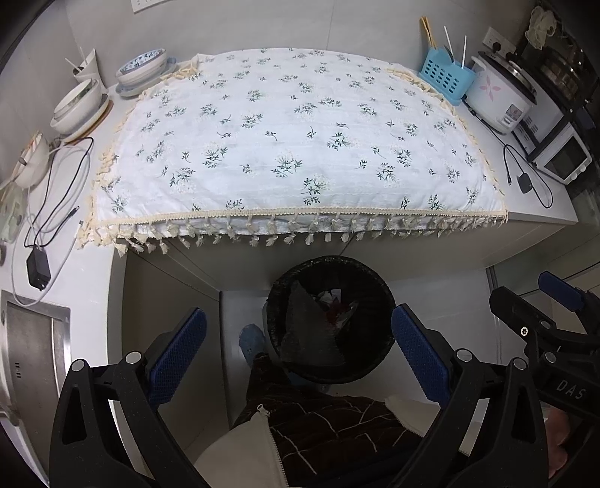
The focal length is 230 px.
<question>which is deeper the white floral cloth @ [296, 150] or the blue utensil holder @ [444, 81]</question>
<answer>The blue utensil holder</answer>
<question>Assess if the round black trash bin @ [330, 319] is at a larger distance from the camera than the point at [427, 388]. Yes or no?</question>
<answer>Yes</answer>
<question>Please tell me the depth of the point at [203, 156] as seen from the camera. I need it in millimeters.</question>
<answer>About 325 mm</answer>
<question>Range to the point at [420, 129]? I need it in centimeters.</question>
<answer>About 39.4 cm</answer>
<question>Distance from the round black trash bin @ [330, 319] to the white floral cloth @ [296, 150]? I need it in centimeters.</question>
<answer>About 47.2 cm</answer>
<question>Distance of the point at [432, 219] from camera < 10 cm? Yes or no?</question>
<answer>No</answer>
